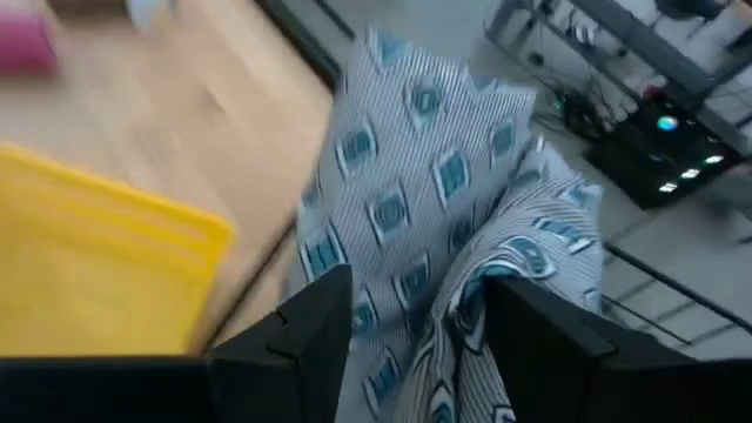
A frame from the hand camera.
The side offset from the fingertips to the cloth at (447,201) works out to 0.6 inches right.
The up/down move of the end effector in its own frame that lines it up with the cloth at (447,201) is 0.4 inches up.
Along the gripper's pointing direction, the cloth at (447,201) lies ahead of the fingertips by 1.4 inches.
